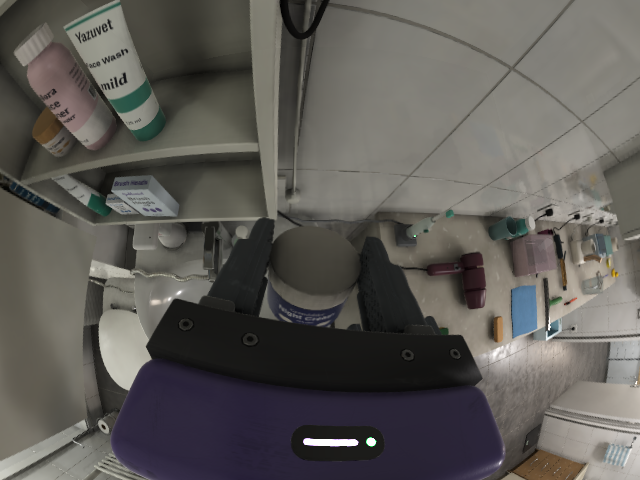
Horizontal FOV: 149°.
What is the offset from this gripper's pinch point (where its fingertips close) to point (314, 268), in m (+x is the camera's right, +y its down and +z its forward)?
(-0.001, 0.012, -0.013)

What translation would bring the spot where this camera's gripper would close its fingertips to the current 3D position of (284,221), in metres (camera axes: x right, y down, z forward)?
(-0.100, -0.057, 0.543)

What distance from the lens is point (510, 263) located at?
30.52 inches

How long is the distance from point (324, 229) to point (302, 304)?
0.06 meters

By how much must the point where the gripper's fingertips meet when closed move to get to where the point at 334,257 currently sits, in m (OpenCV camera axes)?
(0.011, 0.006, -0.004)

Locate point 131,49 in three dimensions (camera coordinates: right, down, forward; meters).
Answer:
(-0.135, -0.136, 0.100)

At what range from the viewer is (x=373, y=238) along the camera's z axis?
146 mm

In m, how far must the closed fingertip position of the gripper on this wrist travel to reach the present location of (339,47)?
0.22

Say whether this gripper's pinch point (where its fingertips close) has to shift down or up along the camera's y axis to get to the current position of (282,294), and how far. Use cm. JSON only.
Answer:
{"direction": "down", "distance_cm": 2.7}

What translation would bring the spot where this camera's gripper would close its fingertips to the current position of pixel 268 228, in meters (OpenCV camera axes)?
(-0.026, -0.011, -0.021)

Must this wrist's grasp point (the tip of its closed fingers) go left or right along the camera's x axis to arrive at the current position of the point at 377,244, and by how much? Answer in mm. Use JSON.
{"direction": "right", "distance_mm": 35}

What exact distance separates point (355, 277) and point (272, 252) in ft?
0.17

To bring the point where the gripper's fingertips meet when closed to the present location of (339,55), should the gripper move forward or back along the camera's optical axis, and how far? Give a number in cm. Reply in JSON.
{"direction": "forward", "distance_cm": 6.5}

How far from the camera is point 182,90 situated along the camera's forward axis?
0.20 metres

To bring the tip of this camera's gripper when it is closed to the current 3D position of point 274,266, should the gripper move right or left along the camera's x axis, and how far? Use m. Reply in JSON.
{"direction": "left", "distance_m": 0.024}

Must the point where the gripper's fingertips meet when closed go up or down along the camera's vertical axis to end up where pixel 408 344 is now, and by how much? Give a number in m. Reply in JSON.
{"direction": "down", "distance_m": 0.027}

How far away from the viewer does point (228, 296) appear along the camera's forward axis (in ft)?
0.26

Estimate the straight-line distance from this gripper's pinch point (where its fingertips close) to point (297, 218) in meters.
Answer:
0.51

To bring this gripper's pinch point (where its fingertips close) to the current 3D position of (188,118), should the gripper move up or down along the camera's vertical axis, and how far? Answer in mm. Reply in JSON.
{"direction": "up", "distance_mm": 123}

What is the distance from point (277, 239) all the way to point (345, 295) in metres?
0.05
